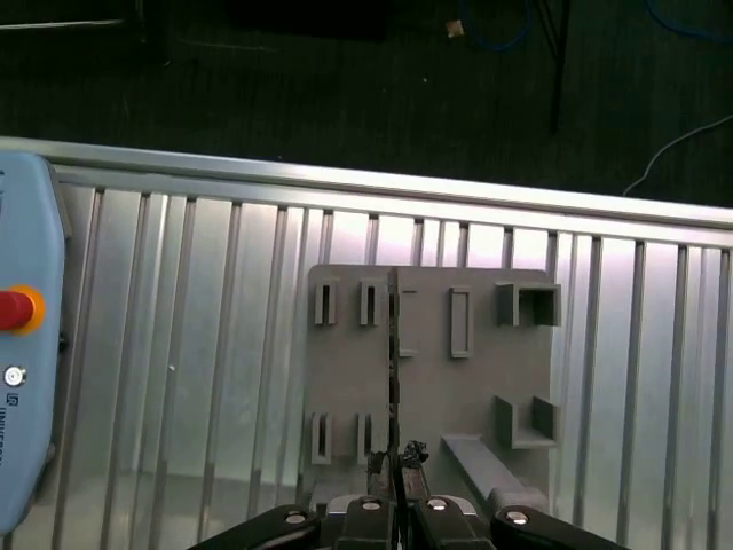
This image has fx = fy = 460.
Prompt: need distance the spot at (412,472) to the spot at (465,390)
(A) 21.6 inches
(B) 45.8 inches
(C) 10.2 inches
Response: C

Prompt: How far from the camera would you say the spot at (285,499) is?
(A) 14.9 inches
(B) 27.0 inches
Response: A

Prompt: Please report the distance between the lens and the spot at (205,337).
(A) 15.1 inches
(B) 24.2 inches
Response: A

Prompt: Does the spot at (506,45) appear closer to the camera than the spot at (265,409) in this picture?
(A) Yes
(B) No
Response: B

Prompt: Which is farther from the spot the photo was taken from, the spot at (465,390) or the spot at (78,65)?
(A) the spot at (78,65)
(B) the spot at (465,390)
Response: A

